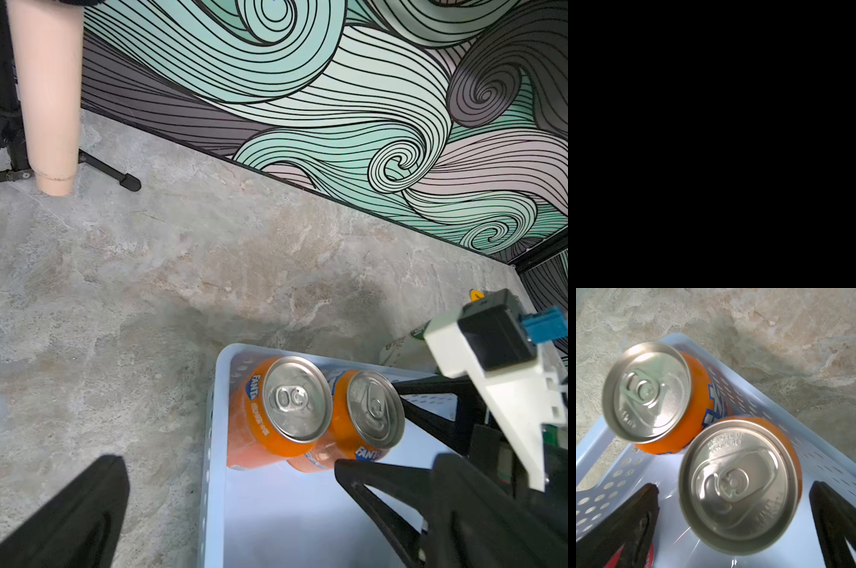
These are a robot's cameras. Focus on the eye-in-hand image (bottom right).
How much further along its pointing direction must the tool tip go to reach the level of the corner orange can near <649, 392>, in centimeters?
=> 3.0
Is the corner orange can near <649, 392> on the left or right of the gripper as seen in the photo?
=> left
